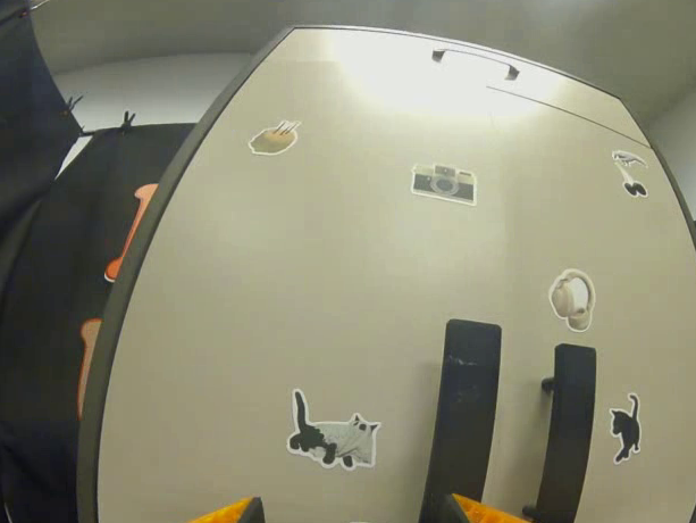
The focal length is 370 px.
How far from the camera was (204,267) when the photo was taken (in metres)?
0.21

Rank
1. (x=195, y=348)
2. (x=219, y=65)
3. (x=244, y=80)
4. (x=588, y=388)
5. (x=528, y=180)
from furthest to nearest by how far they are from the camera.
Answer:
(x=219, y=65) → (x=244, y=80) → (x=528, y=180) → (x=195, y=348) → (x=588, y=388)

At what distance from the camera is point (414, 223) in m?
0.23

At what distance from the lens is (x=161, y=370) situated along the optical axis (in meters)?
0.18

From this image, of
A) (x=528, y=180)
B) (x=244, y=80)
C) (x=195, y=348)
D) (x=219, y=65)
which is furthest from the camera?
(x=219, y=65)

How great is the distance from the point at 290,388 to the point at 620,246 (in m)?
0.28

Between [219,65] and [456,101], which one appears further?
[219,65]

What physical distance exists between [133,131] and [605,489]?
3.978ft

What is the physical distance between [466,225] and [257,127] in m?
0.19

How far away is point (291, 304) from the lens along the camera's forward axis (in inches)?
7.93

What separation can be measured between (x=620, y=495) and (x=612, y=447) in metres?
0.04

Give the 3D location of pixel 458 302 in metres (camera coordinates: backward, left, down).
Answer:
(-0.205, -0.065, 0.026)

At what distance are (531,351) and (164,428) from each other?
0.725 ft

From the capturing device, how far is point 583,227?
24.2 centimetres

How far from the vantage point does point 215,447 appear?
0.16 m

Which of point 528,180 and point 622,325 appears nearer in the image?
point 622,325

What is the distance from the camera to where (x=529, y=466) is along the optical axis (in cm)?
15.5

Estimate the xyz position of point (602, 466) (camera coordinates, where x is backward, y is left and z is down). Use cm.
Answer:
(-15.2, -16.4, 13.7)

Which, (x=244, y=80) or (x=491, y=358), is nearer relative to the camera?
(x=491, y=358)

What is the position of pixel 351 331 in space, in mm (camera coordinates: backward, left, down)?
(-194, -2, 43)

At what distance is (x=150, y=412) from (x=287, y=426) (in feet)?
0.27

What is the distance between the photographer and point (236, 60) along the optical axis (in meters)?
1.30

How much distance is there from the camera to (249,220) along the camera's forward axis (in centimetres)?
23.1
